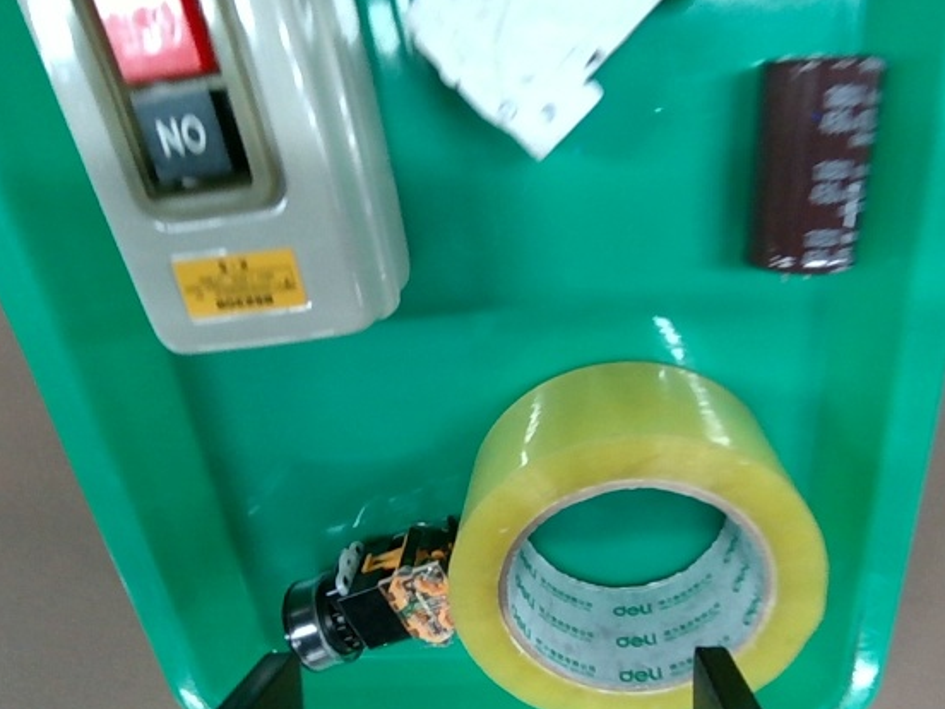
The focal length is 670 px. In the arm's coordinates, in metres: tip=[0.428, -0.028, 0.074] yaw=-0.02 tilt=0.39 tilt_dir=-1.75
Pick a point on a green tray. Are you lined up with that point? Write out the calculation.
Green tray: pixel (504, 317)
Spot straight below the gripper: (514, 573)
Gap right in the picture ≈ -0.006 m
Gap up in the picture ≈ 0.061 m
Picture right, in the arm's axes = (cos(yaw), sin(yaw)) = (cos(-0.02), sin(-0.02)) = (1.000, -0.020)
Picture up, in the arm's axes = (-sin(yaw), cos(yaw)) = (0.020, 1.000)
Move = gap right × picture right + gap up × picture up = -0.006 × (1.000, -0.020) + 0.061 × (0.020, 1.000) = (-0.005, 0.061) m
Target = tip + move = (0.428, -0.028) + (-0.005, 0.061) = (0.423, 0.033) m
Length of the move = √((-0.005)² + 0.061²) = 0.061 m
Lined up (within 0.02 m)? 0.061 ≥ 0.02, so no
